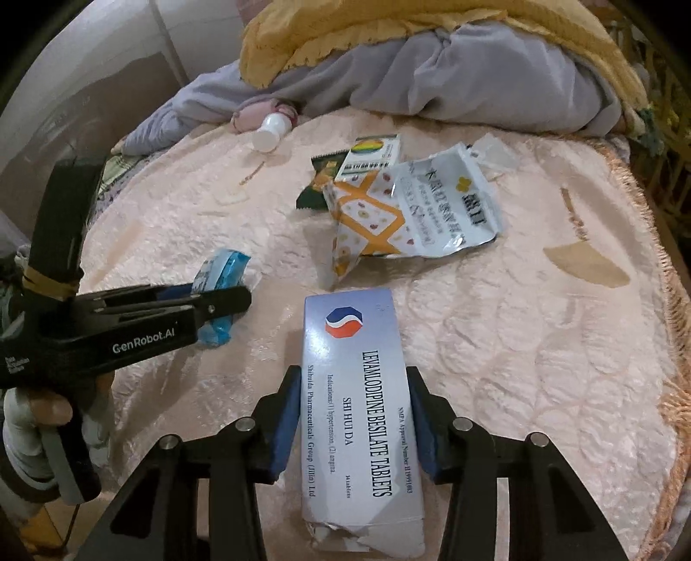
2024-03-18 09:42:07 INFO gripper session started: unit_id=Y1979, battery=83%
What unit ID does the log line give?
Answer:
Y1979
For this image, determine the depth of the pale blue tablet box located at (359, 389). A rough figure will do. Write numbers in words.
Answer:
Ten centimetres
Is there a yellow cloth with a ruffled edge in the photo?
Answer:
Yes, there is a yellow cloth with a ruffled edge.
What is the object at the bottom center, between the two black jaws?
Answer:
It is a box of levamlodipine besilate tablets.
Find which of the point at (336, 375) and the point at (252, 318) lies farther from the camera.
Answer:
The point at (252, 318)
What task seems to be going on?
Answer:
Picking up items from a bed
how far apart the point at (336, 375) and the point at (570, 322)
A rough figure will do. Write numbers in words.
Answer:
Thirteen centimetres
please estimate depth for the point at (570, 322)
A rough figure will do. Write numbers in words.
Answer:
Eleven centimetres
